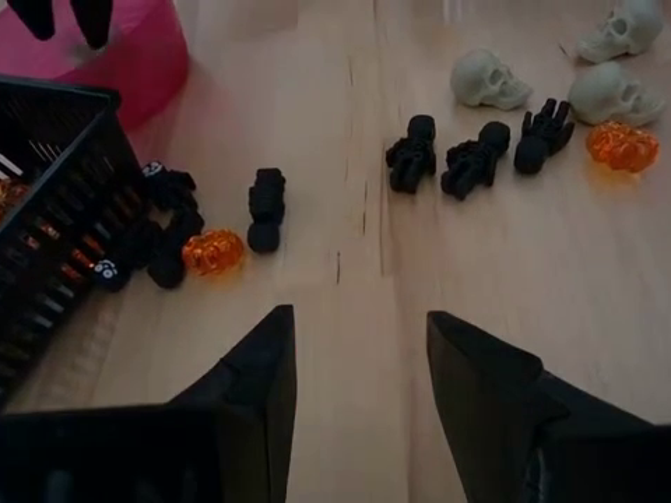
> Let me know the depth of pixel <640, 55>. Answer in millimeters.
Approx. 193 millimeters.
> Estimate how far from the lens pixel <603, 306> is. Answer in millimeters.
Approx. 140 millimeters.
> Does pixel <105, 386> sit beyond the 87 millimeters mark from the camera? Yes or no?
Yes.
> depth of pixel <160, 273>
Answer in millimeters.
Approx. 180 millimeters.
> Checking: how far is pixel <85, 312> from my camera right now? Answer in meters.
Approx. 0.188 meters.
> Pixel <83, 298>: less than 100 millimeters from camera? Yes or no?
No.
